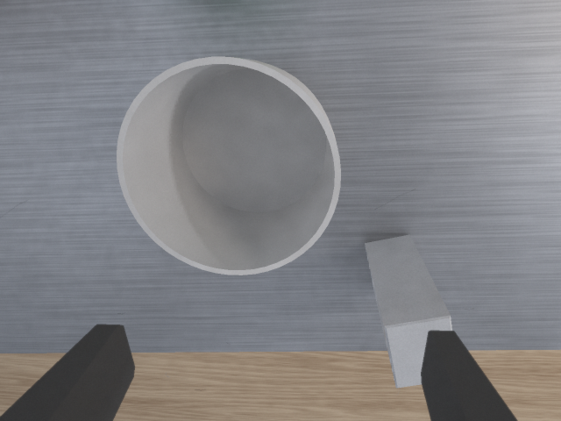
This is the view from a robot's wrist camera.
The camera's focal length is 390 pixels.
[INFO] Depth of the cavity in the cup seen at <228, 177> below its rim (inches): 2.6
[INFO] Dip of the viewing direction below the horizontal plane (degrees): 68
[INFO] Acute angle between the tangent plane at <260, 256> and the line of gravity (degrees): 1
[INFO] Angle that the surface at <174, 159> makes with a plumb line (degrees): 4
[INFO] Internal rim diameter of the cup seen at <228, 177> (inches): 3.5
